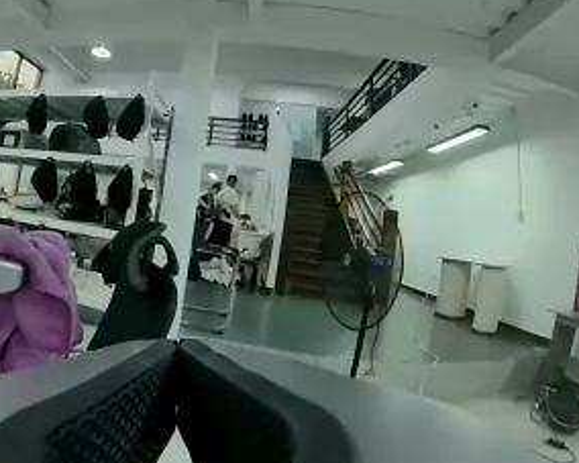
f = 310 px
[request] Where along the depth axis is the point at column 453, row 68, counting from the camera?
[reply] Around 243 centimeters.
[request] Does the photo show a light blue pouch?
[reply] No.
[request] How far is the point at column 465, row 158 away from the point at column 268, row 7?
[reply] Around 346 centimeters.
